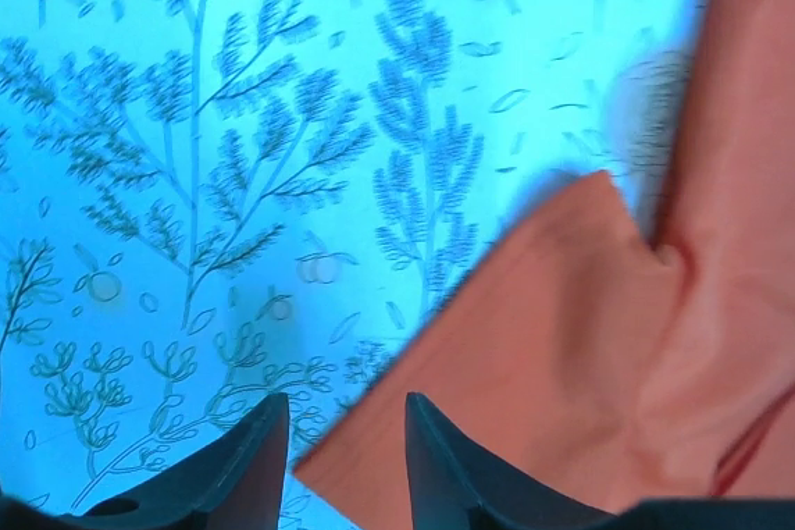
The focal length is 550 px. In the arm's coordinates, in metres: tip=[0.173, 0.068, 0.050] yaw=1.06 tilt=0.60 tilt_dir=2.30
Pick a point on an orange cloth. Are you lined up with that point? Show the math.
Orange cloth: at (620, 366)
Where the gripper would land if it went straight down: (320, 351)
Offset right in the picture ~ 0.107 m
Offset up in the picture ~ -0.007 m
Picture right, in the arm's axes = (cos(yaw), sin(yaw)) = (cos(1.06), sin(1.06)) = (0.489, 0.872)
Picture up, in the arm's axes = (-sin(yaw), cos(yaw)) = (-0.872, 0.489)
Move = offset right * picture right + offset up * picture up = 0.107 * (0.489, 0.872) + (-0.007) * (-0.872, 0.489) = (0.058, 0.090) m
Target = tip + move = (0.173, 0.068) + (0.058, 0.090) = (0.231, 0.158) m
Distance to move = sqrt(0.058**2 + 0.090**2) = 0.107 m
Lined up (within 0.02 m)? 0.107 >= 0.02, so no
